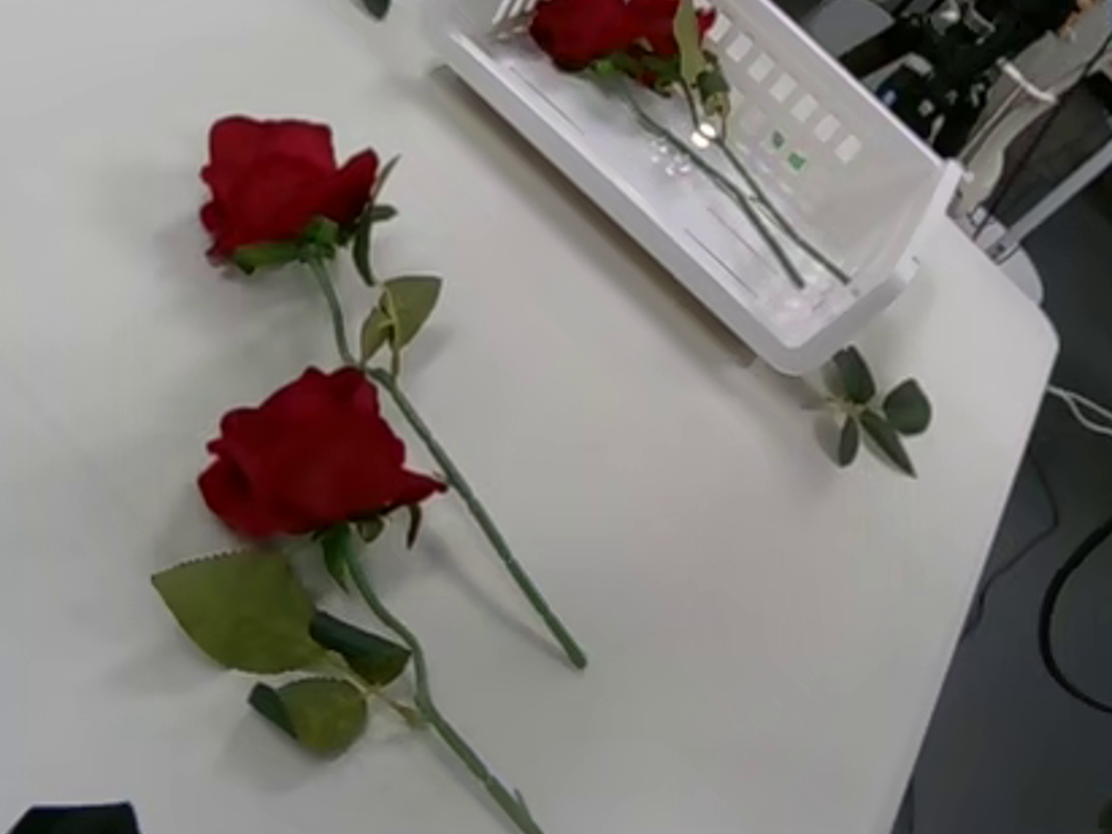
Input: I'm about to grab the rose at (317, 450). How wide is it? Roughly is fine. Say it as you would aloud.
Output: Three inches.
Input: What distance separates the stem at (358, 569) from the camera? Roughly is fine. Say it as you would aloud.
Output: Eighteen inches.
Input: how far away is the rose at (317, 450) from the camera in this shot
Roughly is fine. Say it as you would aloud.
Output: Seventeen inches.
